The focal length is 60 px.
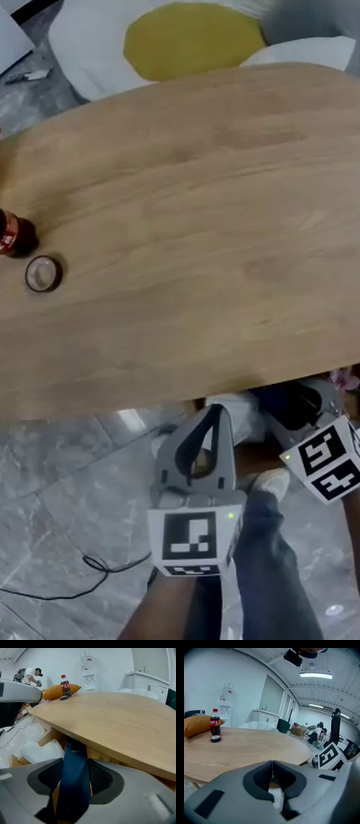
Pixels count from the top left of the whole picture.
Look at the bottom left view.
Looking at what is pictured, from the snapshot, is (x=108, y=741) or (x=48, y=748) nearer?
(x=108, y=741)

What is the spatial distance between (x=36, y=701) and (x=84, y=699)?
222mm

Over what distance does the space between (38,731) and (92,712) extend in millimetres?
1203

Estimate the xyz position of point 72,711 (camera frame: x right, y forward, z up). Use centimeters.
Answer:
(-4.0, 15.3, 6.8)

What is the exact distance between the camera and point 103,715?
119mm

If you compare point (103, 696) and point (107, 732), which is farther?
point (103, 696)

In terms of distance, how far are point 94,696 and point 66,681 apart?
22.3 cm

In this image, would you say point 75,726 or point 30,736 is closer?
point 75,726

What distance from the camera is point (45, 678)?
3.643ft

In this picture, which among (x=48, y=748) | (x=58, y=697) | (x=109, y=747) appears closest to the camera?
(x=109, y=747)

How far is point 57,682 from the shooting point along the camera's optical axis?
4.068ft

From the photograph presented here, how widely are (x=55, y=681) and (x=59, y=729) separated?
83.66 inches

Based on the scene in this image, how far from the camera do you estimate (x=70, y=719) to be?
0.390ft

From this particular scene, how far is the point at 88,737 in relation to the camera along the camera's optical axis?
0.079 metres

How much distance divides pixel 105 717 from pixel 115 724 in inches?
1.01

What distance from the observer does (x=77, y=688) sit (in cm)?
45.9

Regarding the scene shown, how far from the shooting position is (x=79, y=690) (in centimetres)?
139.2

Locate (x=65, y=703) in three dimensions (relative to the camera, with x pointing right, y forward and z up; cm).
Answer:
(-9.6, 23.0, 14.0)

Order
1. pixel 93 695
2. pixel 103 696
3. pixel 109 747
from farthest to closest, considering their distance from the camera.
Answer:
pixel 93 695 → pixel 103 696 → pixel 109 747

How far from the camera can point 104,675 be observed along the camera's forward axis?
3.461 ft

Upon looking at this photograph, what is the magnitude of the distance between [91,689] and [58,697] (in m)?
1.001

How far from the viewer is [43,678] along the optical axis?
3.640 feet

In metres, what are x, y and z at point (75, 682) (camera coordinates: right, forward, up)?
(-0.270, 1.253, 1.412)
